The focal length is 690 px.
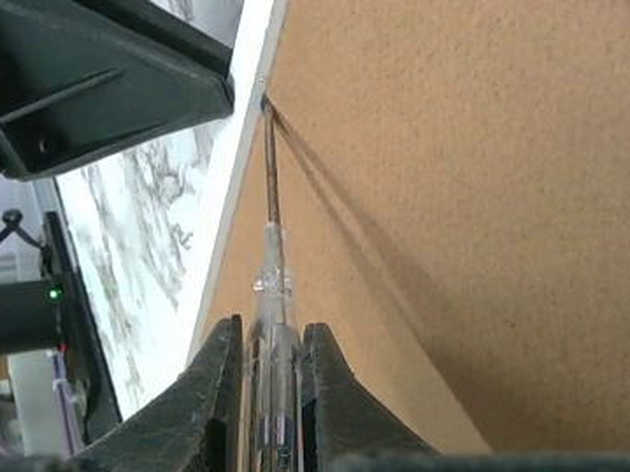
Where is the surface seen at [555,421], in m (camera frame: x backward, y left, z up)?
(-0.124, -0.043, -0.034)

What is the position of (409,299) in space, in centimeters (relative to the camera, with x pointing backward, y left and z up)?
(-15.7, -2.2, -1.4)

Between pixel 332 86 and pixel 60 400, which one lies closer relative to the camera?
pixel 332 86

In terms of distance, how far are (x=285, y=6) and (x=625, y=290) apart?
122mm

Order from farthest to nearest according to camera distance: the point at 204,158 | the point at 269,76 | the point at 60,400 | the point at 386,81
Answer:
1. the point at 60,400
2. the point at 204,158
3. the point at 269,76
4. the point at 386,81

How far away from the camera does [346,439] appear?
8.2cm

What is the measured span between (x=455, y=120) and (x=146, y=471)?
0.10 metres

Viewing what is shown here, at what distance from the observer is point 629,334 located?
10.9 centimetres

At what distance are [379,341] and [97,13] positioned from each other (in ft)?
0.47

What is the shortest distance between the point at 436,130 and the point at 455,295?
35 mm

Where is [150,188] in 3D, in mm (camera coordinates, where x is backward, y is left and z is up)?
(-381, 92, 26)

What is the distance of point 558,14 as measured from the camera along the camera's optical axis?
11.6 centimetres

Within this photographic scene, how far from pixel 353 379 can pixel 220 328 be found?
0.04 m

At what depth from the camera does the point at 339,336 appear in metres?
0.19

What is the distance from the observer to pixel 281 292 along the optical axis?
0.15m

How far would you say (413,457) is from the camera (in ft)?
0.11

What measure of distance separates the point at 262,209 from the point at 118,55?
0.07 meters

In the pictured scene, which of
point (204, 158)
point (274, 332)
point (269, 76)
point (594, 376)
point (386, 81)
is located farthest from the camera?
point (204, 158)

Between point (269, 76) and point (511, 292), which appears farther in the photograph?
point (269, 76)

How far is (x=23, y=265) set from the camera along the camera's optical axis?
66.5 centimetres

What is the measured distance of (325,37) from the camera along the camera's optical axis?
17.8 centimetres

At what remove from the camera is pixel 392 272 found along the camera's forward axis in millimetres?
163
